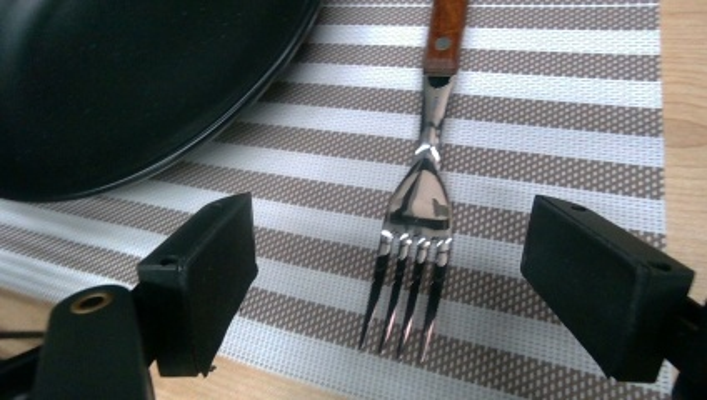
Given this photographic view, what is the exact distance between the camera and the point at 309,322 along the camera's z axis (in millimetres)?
127

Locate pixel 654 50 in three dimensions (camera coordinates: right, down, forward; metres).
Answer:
(0.110, -0.054, 0.132)

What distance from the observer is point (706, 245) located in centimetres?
10.9

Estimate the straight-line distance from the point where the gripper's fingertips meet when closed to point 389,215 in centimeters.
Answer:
1.8

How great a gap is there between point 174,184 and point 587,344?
159mm

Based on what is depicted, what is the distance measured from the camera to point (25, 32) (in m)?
0.202

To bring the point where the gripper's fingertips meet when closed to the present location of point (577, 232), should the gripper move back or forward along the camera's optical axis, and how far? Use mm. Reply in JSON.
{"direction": "back", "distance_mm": 37}

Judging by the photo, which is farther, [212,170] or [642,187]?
[212,170]

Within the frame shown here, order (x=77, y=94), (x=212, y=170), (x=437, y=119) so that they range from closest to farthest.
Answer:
(x=437, y=119) → (x=212, y=170) → (x=77, y=94)

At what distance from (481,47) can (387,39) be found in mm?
40

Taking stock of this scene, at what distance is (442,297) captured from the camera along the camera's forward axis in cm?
12.0

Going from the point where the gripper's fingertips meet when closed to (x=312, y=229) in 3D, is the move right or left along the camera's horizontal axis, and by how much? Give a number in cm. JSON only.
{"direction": "left", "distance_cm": 2.4}

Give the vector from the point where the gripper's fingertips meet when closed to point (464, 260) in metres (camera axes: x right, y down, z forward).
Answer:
(0.029, 0.014, 0.010)

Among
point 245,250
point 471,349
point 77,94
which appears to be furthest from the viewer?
point 77,94

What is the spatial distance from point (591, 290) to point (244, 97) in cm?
11.8

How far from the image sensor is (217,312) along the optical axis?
7.6 cm

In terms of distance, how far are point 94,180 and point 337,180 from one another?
3.67 inches

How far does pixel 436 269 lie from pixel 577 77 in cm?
9.0

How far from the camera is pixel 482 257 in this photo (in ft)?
0.399

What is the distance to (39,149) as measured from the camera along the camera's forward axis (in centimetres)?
16.7

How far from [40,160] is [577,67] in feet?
0.748

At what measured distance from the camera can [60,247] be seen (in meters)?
0.163

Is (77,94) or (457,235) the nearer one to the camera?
(457,235)

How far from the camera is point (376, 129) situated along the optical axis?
0.482ft

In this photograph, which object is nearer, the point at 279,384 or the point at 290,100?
the point at 279,384

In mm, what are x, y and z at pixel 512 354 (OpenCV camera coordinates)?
(49, 47, 110)

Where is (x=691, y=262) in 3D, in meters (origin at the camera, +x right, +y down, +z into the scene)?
(0.101, 0.019, 0.108)
